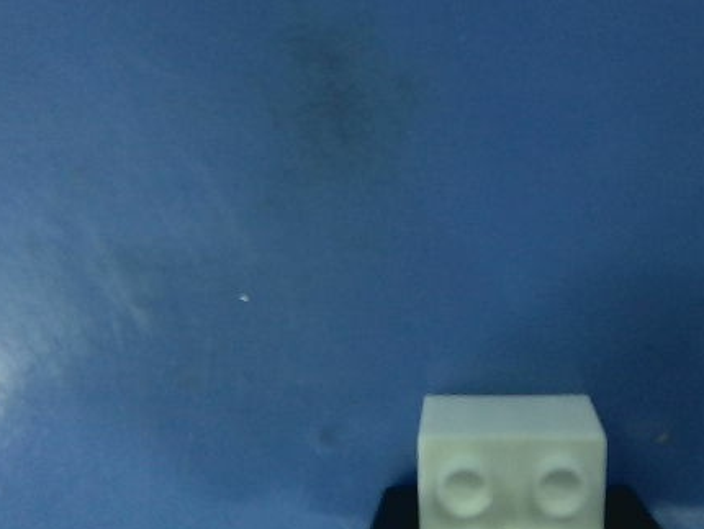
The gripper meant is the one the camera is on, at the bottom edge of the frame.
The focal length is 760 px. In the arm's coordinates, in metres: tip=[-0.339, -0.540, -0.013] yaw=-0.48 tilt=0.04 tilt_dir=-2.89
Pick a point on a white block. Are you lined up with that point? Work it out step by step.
White block: pixel (509, 497)
Spot straight below the gripper: (516, 524)
Offset right in the picture ≈ -0.002 m
Offset up in the picture ≈ 0.019 m
Picture right, in the arm's axes = (cos(yaw), sin(yaw)) = (cos(-0.48), sin(-0.48)) = (0.887, -0.462)
Picture up, in the arm's axes = (-sin(yaw), cos(yaw)) = (0.462, 0.887)
Move = offset right * picture right + offset up * picture up = -0.002 * (0.887, -0.462) + 0.019 * (0.462, 0.887) = (0.007, 0.018) m
Target = tip + move = (-0.339, -0.540) + (0.007, 0.018) = (-0.332, -0.522) m
Length of the move = sqrt(0.007^2 + 0.018^2) = 0.019 m
Lined up (within 0.02 m)? 0.019 < 0.02, so yes
